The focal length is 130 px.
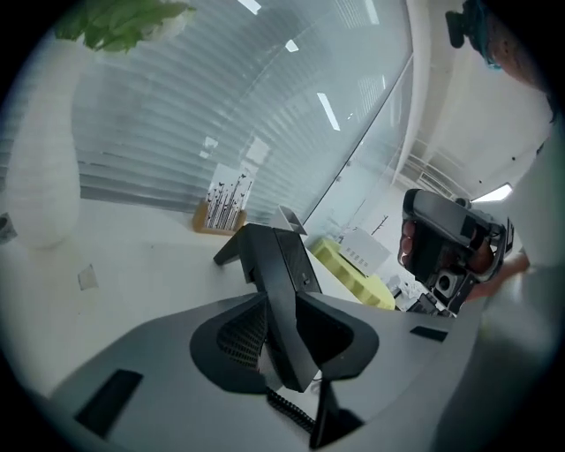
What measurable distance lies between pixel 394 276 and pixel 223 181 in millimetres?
3886

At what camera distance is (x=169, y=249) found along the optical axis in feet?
0.544

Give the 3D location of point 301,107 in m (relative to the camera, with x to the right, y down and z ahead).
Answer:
(0.056, -0.332, 0.290)

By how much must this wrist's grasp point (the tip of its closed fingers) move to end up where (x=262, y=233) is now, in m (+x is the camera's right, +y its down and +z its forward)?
(-0.031, -0.046, 0.058)

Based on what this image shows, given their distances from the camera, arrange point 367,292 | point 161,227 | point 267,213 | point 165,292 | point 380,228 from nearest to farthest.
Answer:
point 165,292, point 161,227, point 267,213, point 367,292, point 380,228

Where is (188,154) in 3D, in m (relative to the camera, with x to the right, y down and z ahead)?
(-0.186, -0.147, 0.217)

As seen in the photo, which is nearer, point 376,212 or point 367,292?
point 367,292

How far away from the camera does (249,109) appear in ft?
0.747

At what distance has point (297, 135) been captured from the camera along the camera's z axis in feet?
1.144

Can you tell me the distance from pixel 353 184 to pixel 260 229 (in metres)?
0.902

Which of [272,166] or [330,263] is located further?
[330,263]

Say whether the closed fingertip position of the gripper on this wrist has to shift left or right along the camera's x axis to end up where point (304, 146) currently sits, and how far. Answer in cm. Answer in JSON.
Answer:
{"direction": "right", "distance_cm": 6.7}

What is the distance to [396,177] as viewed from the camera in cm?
253.8

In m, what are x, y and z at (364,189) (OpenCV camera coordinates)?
(0.779, -0.364, 1.110)

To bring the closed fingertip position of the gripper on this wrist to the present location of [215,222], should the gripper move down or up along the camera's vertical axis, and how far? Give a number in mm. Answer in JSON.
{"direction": "up", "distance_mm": 64}

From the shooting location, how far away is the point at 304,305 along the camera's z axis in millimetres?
82

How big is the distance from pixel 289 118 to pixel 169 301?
17.43 inches

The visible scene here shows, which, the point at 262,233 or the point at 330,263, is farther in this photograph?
the point at 330,263

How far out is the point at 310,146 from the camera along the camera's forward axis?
1.334ft

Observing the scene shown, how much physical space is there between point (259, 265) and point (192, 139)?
0.877 ft

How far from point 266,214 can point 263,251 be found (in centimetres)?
35.5

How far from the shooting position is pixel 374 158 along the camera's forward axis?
2.744 ft

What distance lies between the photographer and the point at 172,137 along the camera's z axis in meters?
0.175

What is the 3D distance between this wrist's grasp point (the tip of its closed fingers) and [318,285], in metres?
0.110

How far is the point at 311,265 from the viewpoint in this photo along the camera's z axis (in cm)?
21.4

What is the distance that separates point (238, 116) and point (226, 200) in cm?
18.6

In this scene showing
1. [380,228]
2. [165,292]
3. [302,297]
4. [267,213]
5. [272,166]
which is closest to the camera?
[302,297]
